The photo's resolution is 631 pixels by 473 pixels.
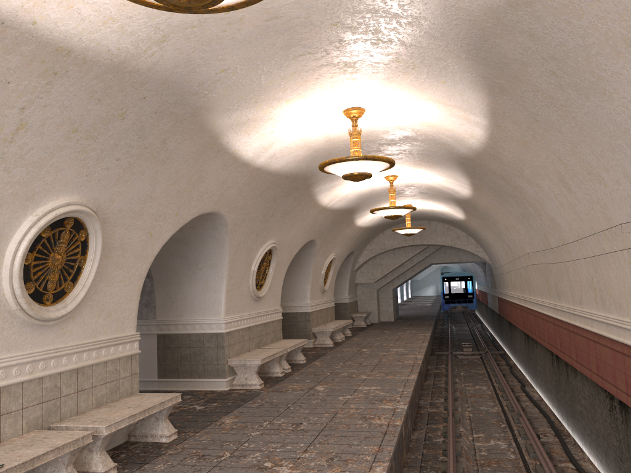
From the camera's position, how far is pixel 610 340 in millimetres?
6350

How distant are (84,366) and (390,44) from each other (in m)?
4.51

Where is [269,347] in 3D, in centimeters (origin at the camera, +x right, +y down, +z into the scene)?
(-92, 224, 1101)

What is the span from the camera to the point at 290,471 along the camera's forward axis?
16.8 feet

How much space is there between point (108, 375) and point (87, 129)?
288cm

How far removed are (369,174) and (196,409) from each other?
4182 millimetres

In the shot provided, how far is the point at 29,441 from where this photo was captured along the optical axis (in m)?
4.66

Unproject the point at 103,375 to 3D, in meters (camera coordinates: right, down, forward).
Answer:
(-2.36, 1.55, 6.07)

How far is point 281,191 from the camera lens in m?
9.62

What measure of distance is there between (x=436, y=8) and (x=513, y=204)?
5.91 m

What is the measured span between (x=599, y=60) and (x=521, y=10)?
60 cm

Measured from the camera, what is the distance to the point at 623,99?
3.69 meters

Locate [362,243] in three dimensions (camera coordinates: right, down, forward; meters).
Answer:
(1.75, 0.26, 20.24)

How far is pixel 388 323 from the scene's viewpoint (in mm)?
22319

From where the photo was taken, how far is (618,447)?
21.8ft

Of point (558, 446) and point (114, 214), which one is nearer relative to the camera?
point (114, 214)

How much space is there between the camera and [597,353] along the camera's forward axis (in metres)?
6.99

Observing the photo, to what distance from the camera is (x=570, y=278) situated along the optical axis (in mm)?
8024

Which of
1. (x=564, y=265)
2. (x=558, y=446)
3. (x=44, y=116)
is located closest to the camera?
(x=44, y=116)

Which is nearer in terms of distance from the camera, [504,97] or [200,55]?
[200,55]

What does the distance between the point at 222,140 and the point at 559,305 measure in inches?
246

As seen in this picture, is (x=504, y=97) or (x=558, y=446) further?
(x=558, y=446)

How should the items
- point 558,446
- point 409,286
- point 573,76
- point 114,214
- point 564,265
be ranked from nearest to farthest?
point 573,76, point 114,214, point 564,265, point 558,446, point 409,286
